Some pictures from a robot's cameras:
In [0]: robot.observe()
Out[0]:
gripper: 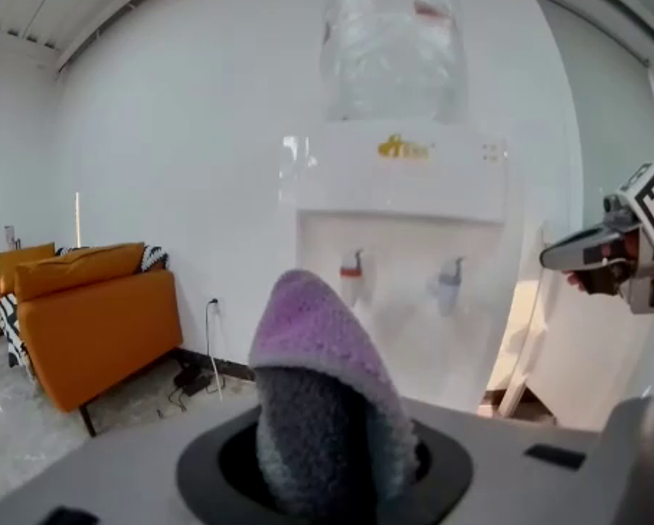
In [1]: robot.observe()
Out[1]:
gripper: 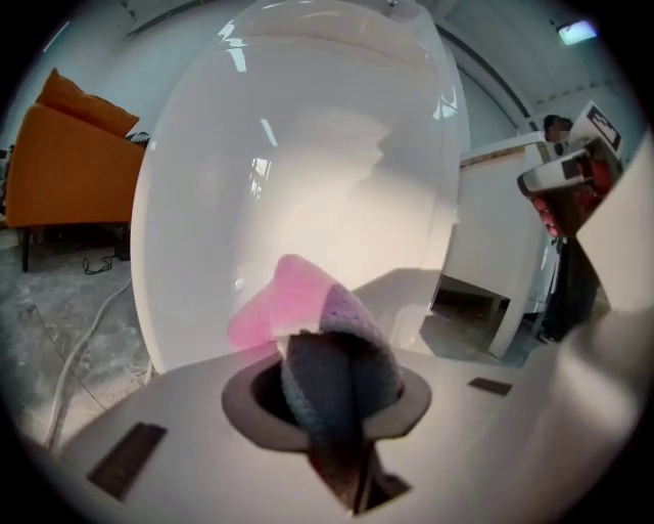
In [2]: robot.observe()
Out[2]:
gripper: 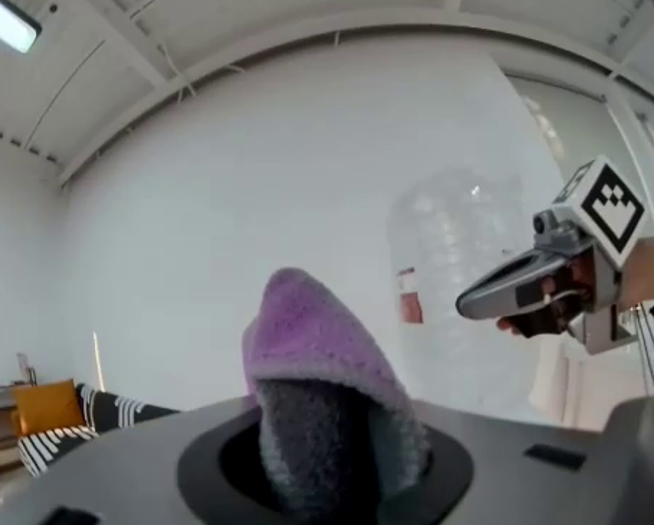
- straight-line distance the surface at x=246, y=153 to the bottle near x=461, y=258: 109.4 centimeters
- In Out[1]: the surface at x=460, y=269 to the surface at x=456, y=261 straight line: 4.6 centimeters
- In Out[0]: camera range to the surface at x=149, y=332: 77.1 centimeters
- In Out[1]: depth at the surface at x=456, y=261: 57.7 centimeters
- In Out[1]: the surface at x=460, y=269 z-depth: 54.9 centimeters
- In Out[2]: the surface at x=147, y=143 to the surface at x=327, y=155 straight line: 144.4 centimeters
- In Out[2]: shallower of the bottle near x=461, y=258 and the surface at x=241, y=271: The bottle near x=461, y=258
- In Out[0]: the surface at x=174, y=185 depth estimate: 86.6 centimeters
